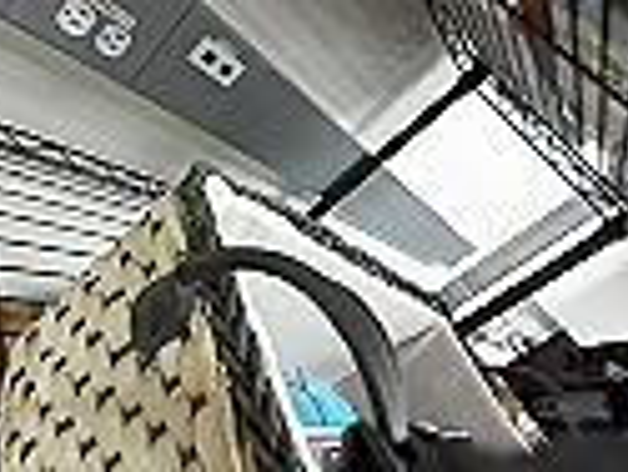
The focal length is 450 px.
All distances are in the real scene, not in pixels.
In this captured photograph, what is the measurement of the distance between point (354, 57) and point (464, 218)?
2.629 ft

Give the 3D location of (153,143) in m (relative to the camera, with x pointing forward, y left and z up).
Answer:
(0.637, 0.229, 0.133)

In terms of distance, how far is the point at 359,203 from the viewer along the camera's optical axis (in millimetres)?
927

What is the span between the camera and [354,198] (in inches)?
35.41

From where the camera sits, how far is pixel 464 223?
1.387 metres

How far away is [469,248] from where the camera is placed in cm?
145.8

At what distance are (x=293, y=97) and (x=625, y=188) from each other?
0.419m

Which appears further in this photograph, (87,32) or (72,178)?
(72,178)

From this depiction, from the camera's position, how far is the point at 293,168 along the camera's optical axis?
29.58 inches

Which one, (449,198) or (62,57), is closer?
(62,57)

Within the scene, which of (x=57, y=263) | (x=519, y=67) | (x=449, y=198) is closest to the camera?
(x=519, y=67)

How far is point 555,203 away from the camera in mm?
1630

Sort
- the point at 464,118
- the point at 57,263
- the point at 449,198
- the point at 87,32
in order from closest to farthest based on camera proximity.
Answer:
the point at 87,32, the point at 57,263, the point at 464,118, the point at 449,198

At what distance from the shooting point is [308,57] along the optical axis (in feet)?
2.129

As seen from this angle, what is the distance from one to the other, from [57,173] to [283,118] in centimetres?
31.9

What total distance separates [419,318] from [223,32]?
37.7 cm

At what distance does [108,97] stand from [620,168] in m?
0.589

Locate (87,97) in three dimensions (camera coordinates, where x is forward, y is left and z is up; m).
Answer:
(0.536, 0.273, 0.167)

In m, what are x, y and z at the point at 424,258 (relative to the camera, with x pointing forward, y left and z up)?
(1.397, -0.339, -0.070)

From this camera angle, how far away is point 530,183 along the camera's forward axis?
1366mm

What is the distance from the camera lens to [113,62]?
0.472 metres

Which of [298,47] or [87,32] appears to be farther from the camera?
[298,47]

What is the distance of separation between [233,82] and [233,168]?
0.207 meters
